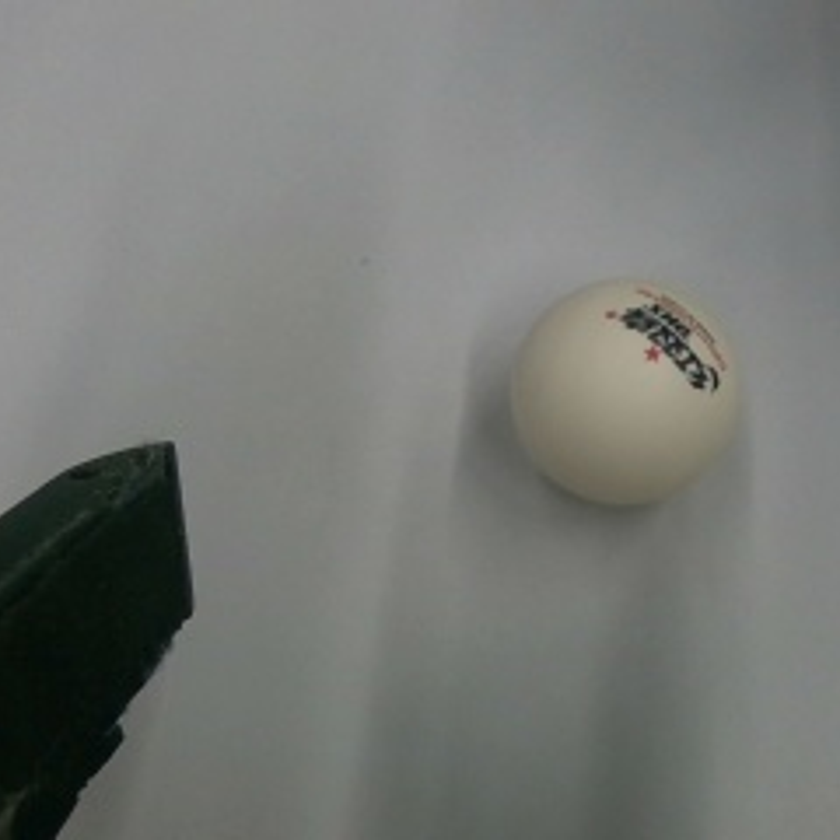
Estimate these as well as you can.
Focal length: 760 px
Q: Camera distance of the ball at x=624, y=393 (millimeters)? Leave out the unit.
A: 120
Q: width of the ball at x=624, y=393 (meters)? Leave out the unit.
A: 0.037
